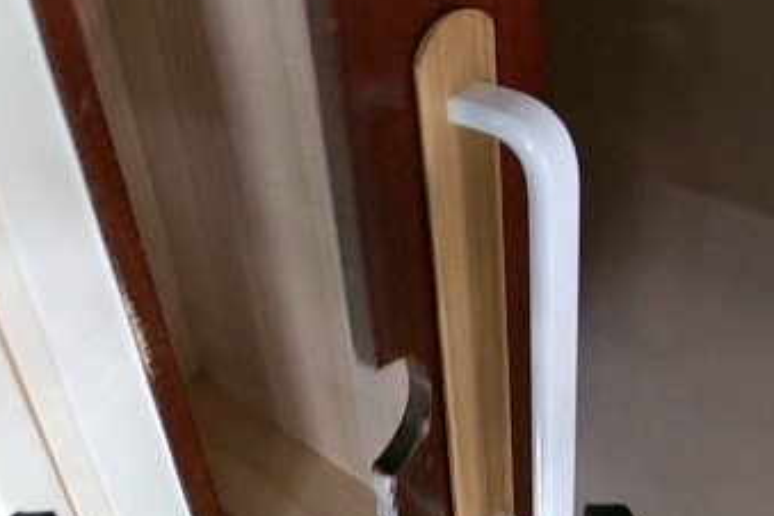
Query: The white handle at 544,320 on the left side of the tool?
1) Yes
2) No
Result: 2)
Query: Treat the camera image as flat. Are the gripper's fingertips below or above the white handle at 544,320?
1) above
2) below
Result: 2)
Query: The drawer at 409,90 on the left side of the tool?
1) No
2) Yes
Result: 1)
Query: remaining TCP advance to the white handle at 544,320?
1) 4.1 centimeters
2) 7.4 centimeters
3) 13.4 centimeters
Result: 2)
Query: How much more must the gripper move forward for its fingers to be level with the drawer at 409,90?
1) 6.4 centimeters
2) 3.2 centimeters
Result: 1)
